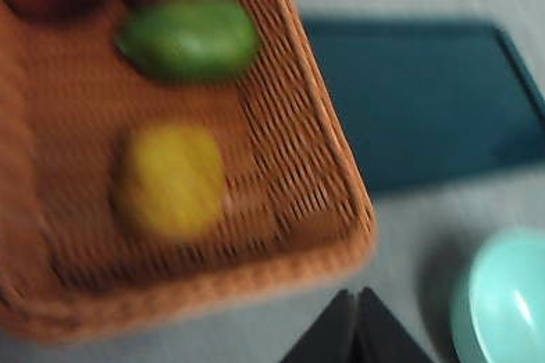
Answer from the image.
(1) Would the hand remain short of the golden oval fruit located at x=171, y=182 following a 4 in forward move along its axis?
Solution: yes
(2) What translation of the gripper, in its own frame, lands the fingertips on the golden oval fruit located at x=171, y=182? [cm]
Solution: It's 9.6 cm to the left, 5.5 cm down and 19.3 cm forward.
